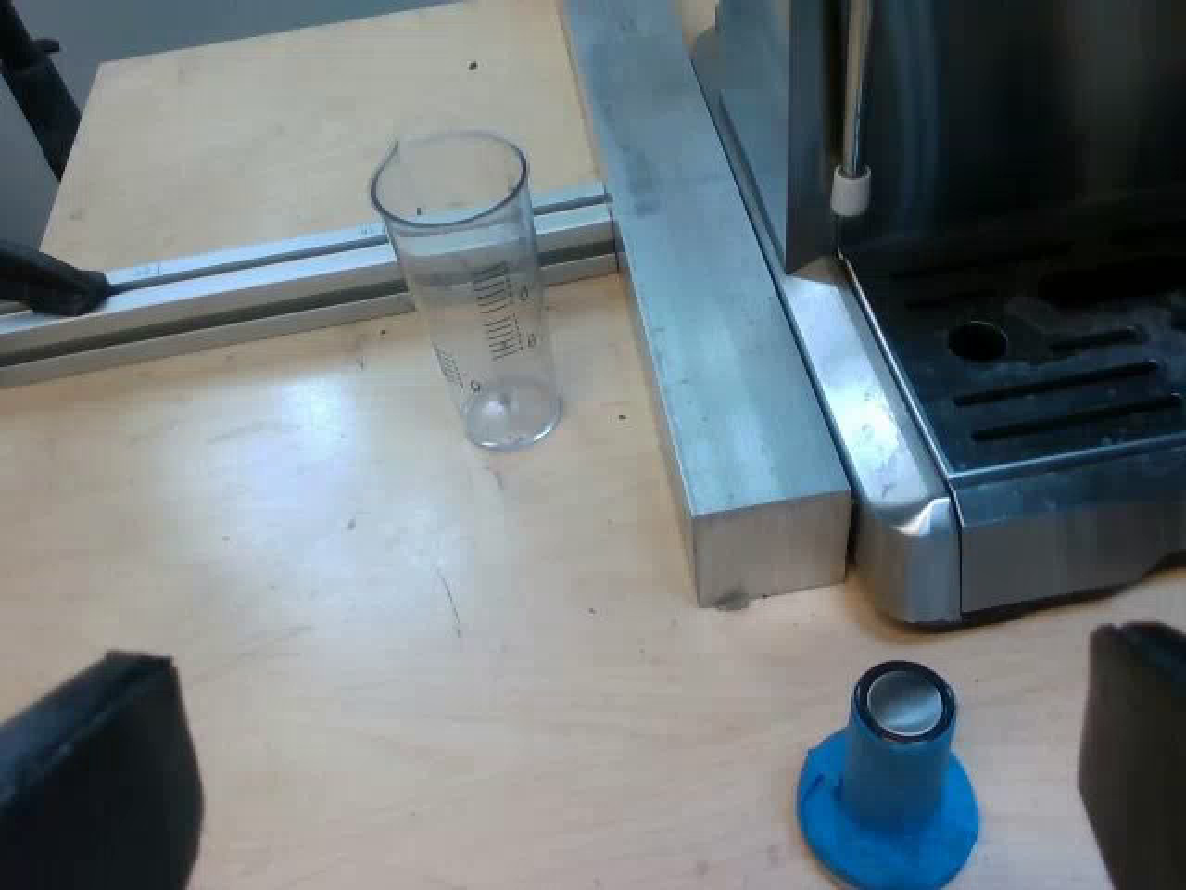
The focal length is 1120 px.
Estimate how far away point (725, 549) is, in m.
0.362
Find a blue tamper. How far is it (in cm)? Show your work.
Pixel: (886, 801)
Edges: (801, 775), (966, 775)
Apparent span = 966 - 801 = 165 px
Actual span ~ 4.6 cm
Depth = focal length * actual span / apparent span = 1120 * 4.6 / 165 = 31.2 cm
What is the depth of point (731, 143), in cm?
47.5
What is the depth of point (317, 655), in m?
0.393
